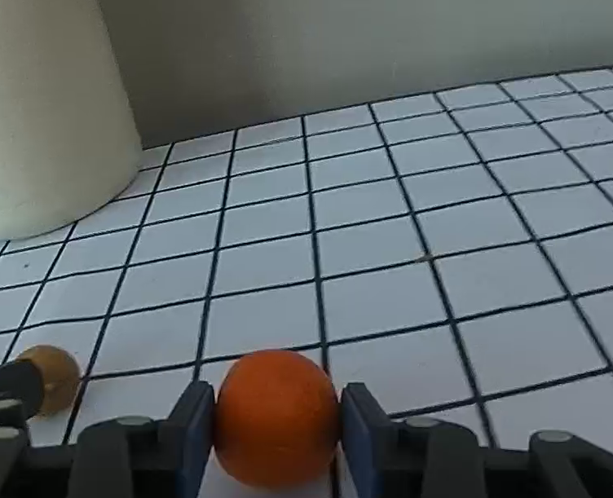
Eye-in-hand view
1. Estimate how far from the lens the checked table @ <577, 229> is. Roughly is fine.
24 centimeters.
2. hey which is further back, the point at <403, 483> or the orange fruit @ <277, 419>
The orange fruit @ <277, 419>.
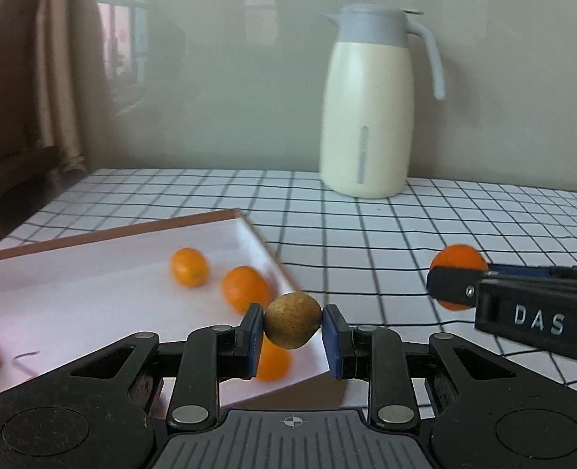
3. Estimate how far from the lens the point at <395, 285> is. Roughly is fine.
31 centimeters.
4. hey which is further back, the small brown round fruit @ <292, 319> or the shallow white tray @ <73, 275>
The shallow white tray.
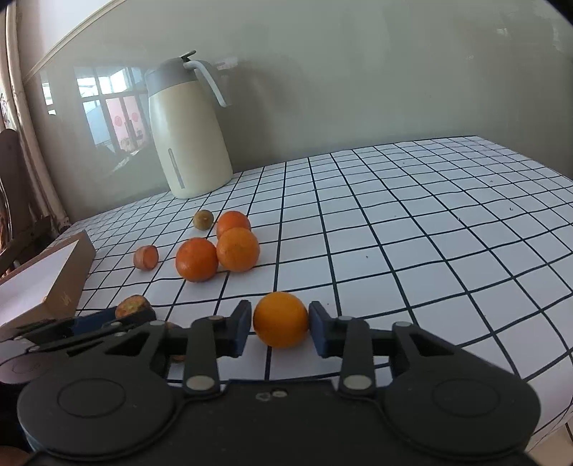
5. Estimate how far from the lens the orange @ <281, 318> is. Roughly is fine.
13 centimeters.
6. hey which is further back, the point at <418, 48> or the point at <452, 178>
The point at <418, 48>.
